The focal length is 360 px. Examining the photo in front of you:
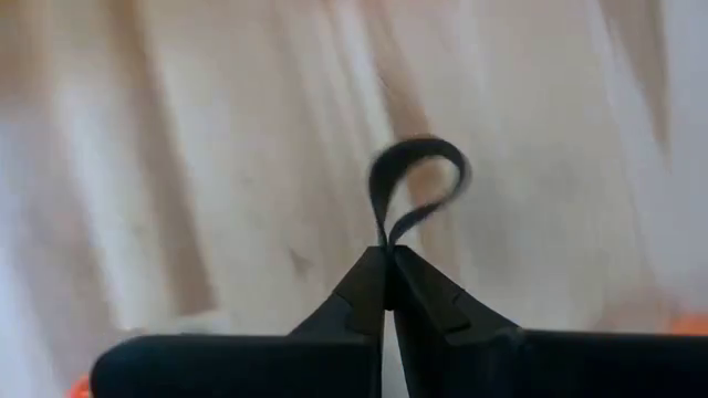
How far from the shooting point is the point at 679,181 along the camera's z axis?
14.4cm

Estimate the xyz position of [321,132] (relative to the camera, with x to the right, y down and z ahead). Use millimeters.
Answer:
(-15, -29, 148)

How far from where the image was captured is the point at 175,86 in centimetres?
15.0

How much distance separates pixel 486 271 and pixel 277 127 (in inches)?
4.13

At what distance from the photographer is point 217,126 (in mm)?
150

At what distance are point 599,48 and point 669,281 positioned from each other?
100 millimetres

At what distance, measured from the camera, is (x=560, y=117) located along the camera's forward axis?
5.72 inches

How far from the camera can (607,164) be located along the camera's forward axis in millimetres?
145

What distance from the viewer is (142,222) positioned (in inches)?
5.95

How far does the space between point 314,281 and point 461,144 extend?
0.083 metres

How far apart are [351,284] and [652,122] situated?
14.8 centimetres

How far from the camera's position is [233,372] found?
35 mm

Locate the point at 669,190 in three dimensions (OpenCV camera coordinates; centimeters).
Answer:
(12.8, -0.5, 14.5)

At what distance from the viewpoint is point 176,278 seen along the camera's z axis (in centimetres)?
15.1
